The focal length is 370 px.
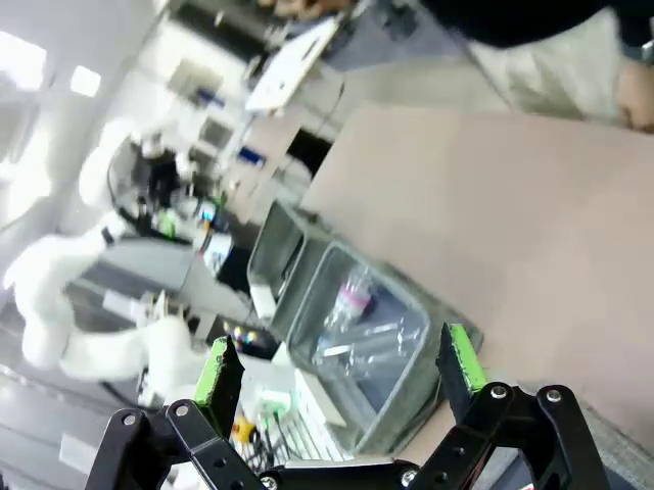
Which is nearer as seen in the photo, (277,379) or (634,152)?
(634,152)

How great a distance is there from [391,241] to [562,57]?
1.528 feet

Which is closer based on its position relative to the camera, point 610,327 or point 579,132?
point 610,327

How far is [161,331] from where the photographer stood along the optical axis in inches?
32.57

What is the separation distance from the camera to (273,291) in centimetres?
100.2

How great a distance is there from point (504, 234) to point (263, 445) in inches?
33.01

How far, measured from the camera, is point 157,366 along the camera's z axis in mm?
770

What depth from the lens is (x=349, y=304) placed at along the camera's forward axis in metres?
0.661

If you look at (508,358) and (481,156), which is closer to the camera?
(508,358)

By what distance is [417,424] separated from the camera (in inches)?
18.39

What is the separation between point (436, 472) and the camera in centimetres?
6.8

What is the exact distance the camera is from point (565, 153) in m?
0.408

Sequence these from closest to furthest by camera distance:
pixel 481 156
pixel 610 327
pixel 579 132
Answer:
pixel 610 327
pixel 579 132
pixel 481 156

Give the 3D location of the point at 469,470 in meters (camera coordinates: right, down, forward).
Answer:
(0.032, 0.047, 0.068)

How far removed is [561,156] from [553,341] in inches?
9.59

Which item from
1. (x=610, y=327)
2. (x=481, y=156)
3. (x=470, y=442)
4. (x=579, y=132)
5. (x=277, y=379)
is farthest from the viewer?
(x=277, y=379)

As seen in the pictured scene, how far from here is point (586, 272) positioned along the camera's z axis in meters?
0.345

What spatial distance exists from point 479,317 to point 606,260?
0.199m

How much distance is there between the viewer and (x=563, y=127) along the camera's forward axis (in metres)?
0.419

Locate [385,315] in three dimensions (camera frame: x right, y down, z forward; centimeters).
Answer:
(10.7, 9.9, 60.6)

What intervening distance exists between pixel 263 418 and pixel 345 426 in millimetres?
524

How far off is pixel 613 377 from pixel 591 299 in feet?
0.302

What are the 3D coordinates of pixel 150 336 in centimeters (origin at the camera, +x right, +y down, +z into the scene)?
(-40.6, 19.2, 81.3)
